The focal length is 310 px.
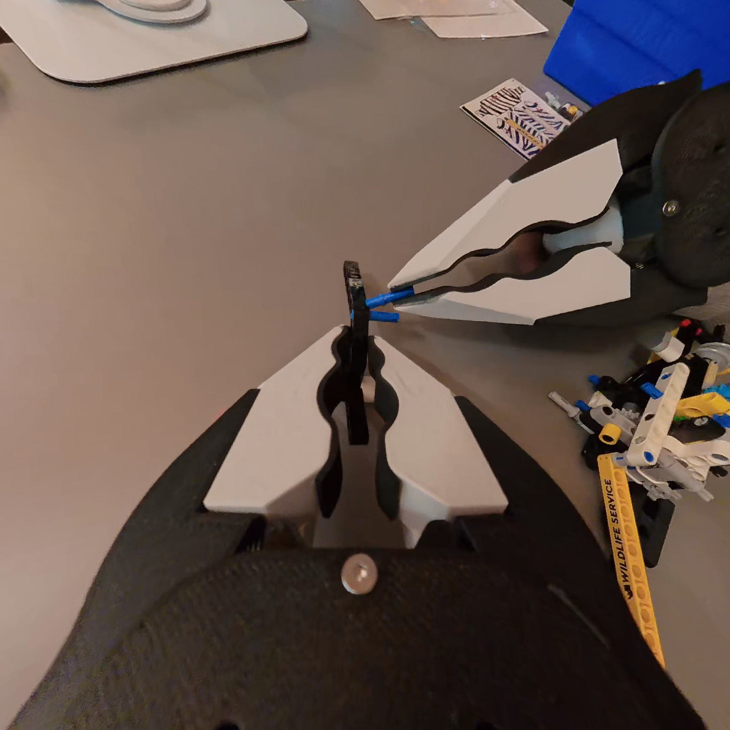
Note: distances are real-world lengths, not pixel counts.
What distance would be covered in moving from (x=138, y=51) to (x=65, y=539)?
0.330m

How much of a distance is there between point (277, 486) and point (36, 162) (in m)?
0.259

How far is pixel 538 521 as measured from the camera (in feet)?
0.202

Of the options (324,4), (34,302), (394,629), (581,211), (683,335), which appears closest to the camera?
(394,629)

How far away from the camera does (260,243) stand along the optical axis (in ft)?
0.635

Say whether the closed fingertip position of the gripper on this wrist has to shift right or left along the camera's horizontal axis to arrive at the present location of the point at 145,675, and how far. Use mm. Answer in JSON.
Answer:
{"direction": "left", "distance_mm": 29}

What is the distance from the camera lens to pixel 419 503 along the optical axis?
0.224 feet

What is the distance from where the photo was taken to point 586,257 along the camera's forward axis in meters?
0.130

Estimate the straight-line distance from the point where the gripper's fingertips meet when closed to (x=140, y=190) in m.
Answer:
0.173

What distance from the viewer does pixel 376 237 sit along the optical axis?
0.214 metres

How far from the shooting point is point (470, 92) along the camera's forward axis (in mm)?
308

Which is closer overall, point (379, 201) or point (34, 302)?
point (34, 302)

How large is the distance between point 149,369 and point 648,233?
235 mm

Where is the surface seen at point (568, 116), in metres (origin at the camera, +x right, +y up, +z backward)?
(0.215, 0.262, -0.323)

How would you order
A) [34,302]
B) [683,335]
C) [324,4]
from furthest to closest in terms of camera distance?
1. [324,4]
2. [683,335]
3. [34,302]

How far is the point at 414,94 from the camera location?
0.288 meters

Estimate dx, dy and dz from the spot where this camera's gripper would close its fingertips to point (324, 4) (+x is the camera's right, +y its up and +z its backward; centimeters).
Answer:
(-4.2, 36.0, -16.5)

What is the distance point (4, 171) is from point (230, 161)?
0.124 meters

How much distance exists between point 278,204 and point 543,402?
0.215 m

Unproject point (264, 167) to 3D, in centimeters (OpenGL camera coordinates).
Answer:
(-7.1, 14.0, -21.8)

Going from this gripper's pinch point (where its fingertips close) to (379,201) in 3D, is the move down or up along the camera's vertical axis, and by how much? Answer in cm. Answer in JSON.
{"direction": "up", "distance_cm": 10.7}

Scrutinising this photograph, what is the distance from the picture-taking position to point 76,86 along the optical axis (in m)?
0.212

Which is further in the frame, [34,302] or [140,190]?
[140,190]

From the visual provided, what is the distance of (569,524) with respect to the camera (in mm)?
61

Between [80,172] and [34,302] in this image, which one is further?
[80,172]

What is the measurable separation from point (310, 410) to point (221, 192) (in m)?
0.188

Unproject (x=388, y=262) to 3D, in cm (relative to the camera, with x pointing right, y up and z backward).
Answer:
(1.6, 7.0, -20.8)
